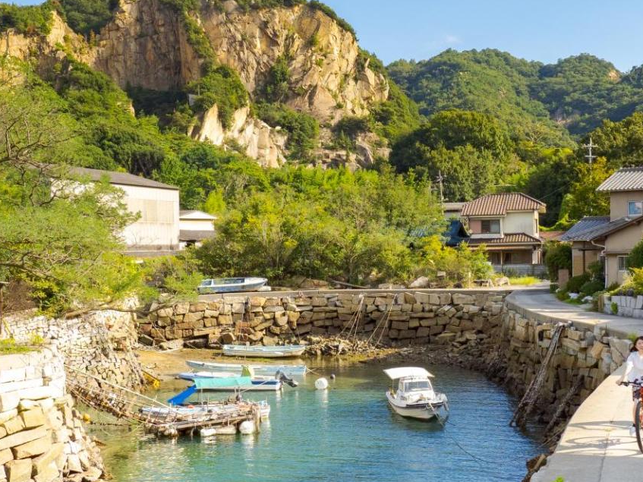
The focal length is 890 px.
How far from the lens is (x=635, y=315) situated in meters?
26.8

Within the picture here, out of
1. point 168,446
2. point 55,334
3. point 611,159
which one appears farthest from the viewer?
point 611,159

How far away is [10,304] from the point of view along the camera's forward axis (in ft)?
78.0

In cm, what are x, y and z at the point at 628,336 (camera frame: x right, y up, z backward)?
(727, -226, -2068)

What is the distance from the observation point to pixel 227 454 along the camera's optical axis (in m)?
19.4

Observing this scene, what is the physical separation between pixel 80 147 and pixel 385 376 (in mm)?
12891

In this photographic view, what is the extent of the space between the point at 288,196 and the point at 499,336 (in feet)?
71.0

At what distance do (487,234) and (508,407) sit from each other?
30218 millimetres

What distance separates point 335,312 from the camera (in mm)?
39619

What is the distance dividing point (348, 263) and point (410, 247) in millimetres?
4798

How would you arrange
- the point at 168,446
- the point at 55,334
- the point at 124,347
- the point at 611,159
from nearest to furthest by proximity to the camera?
the point at 168,446
the point at 55,334
the point at 124,347
the point at 611,159

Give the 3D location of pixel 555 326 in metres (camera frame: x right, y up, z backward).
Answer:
(6.86, -2.52, -25.76)

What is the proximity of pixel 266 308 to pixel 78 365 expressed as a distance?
574 inches

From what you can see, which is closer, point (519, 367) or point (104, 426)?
point (104, 426)

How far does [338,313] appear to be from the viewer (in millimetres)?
39613

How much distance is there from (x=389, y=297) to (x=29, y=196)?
19.8 meters

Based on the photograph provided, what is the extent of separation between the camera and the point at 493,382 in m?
29.3

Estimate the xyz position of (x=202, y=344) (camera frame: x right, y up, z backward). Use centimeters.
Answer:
(-509, -447, -3818)

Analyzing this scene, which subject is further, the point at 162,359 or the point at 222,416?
the point at 162,359

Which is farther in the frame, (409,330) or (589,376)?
(409,330)

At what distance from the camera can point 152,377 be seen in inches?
1159

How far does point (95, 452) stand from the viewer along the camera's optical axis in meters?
17.4

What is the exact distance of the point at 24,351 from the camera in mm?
16435
